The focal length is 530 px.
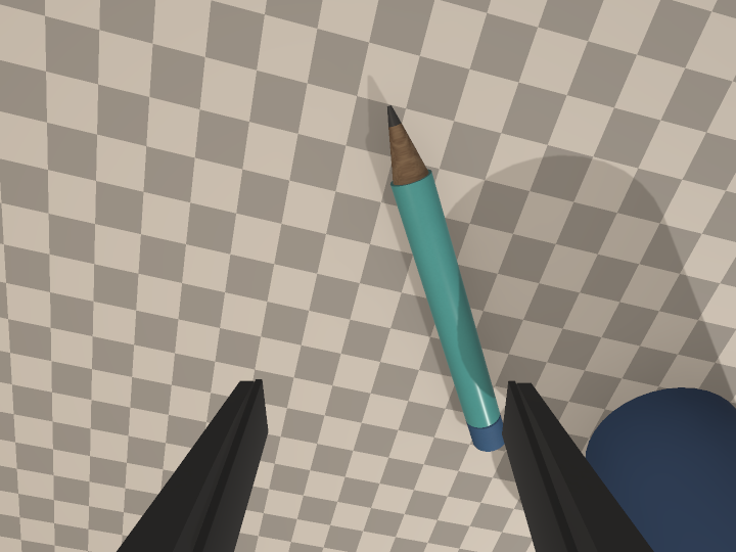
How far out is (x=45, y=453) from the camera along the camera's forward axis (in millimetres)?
248

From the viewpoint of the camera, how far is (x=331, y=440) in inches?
9.54

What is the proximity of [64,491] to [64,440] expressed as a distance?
0.033 metres

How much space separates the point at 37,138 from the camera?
0.185 meters

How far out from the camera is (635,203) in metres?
0.192

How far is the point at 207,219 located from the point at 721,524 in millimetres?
203

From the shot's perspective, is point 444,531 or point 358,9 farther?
point 444,531

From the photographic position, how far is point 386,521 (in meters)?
0.265

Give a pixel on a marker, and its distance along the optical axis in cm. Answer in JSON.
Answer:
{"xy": [444, 286], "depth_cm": 19.1}

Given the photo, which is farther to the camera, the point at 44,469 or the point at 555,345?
the point at 44,469

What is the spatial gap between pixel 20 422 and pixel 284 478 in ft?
0.400

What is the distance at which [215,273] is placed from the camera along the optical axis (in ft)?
0.678

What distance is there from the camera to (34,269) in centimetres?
20.7

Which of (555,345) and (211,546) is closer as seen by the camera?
(211,546)

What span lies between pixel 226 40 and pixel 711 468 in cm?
22.2

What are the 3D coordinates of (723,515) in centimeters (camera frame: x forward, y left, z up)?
(17.4, -11.6, -7.8)

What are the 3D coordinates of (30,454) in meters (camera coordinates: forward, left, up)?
(0.249, 0.158, -0.083)

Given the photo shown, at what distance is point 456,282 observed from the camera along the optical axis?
0.193m
